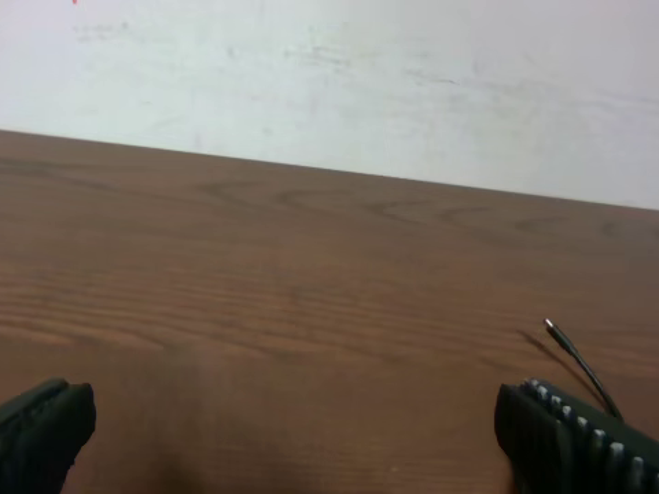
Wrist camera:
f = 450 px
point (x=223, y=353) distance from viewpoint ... 31.5 cm
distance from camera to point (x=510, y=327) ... 40.8 cm
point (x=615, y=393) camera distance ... 36.4 cm
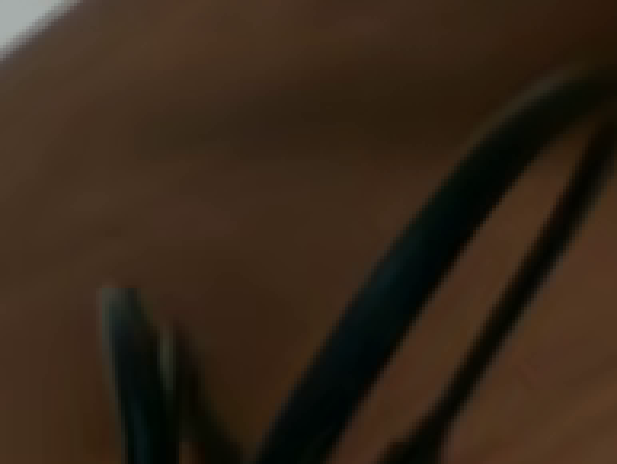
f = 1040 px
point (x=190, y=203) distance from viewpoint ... 46.3 cm
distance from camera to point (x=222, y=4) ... 51.0 cm
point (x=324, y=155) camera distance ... 46.0 cm
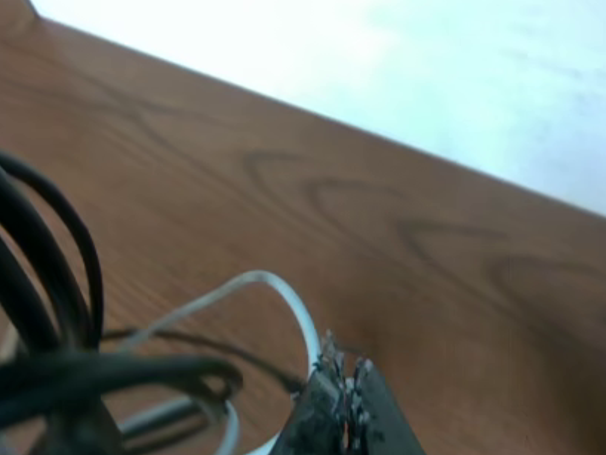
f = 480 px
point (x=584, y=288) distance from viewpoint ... 40.8 cm
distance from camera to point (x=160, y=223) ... 51.6 cm
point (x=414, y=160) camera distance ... 52.4 cm
